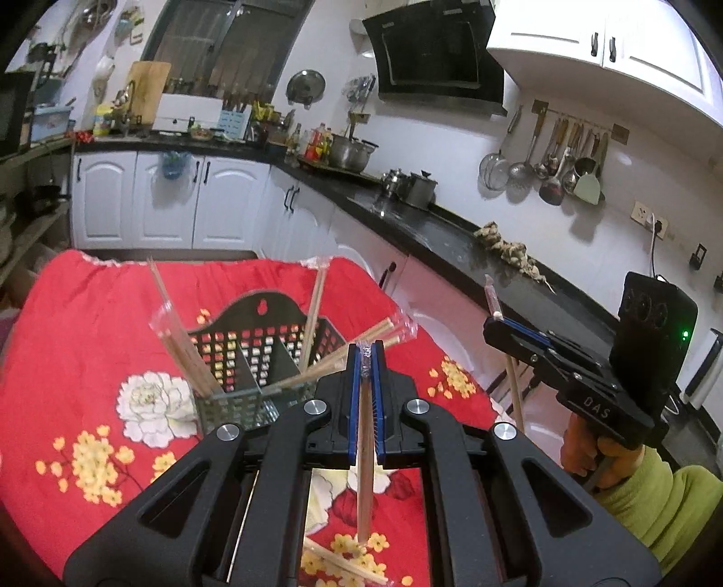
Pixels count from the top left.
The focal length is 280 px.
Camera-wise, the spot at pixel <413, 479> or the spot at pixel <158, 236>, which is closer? The spot at pixel <413, 479>
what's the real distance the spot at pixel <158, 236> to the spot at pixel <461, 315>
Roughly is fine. 165 centimetres
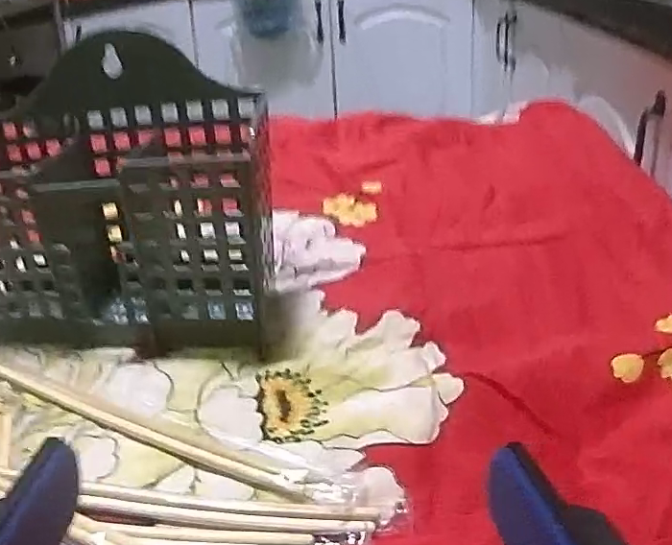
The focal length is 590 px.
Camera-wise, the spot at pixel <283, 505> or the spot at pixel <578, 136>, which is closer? The spot at pixel <283, 505>
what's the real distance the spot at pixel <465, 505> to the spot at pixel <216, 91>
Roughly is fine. 24 centimetres
